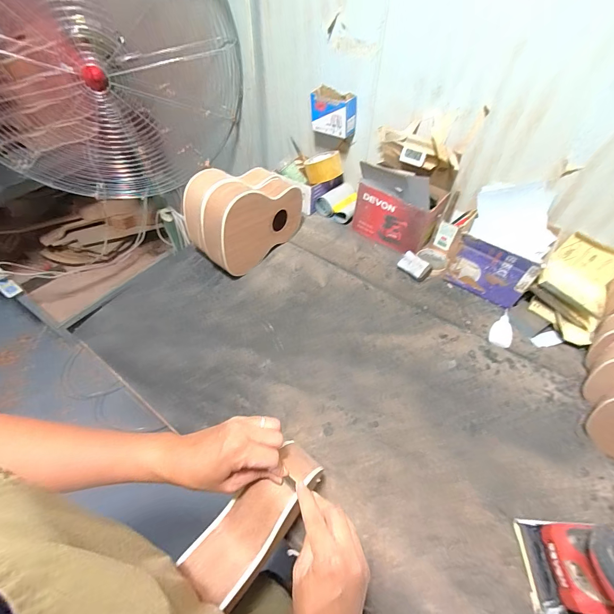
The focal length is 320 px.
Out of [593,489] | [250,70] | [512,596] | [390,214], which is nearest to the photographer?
[512,596]

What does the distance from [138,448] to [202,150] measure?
1016mm

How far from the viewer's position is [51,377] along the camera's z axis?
1.521 metres

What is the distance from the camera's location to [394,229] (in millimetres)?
814

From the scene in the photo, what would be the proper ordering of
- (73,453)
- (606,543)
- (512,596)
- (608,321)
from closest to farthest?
1. (73,453)
2. (606,543)
3. (512,596)
4. (608,321)

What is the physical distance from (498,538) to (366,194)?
28.49 inches

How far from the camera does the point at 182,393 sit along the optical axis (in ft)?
2.026

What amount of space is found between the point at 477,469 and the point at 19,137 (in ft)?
5.909

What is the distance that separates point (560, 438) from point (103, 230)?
1953 mm

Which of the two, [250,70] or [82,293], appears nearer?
[250,70]

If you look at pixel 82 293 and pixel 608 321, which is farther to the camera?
pixel 82 293

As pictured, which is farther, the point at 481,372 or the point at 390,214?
the point at 390,214

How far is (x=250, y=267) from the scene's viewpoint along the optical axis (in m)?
0.806

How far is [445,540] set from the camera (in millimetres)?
484

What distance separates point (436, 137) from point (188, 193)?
57.3 centimetres

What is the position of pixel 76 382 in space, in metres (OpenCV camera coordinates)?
(-1.089, 0.355, 1.512)

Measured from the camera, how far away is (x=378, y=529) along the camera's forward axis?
1.599 ft

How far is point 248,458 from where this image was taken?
0.345 meters

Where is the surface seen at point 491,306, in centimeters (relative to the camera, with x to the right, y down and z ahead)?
(42.4, -0.2, 73.7)

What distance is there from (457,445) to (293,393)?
30.6 centimetres

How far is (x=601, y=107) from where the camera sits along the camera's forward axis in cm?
55.2

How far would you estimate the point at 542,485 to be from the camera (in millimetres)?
520

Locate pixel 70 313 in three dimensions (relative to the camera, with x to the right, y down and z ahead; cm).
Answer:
(-114.0, 3.2, 154.7)
